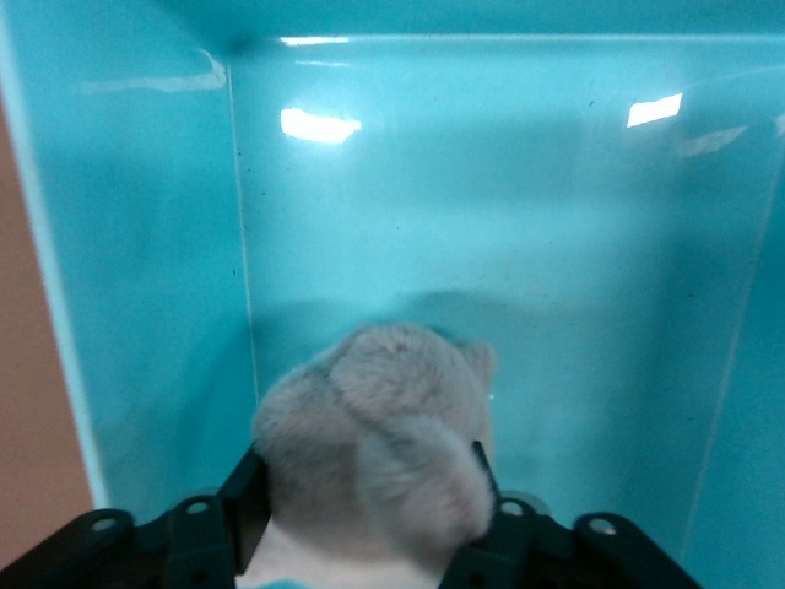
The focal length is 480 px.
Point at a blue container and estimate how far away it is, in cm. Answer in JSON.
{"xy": [537, 178], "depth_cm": 19.3}
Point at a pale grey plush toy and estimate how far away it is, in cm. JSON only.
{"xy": [363, 435], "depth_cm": 13.3}
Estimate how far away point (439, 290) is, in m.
0.210
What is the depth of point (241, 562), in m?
0.122
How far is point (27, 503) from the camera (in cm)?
25.7
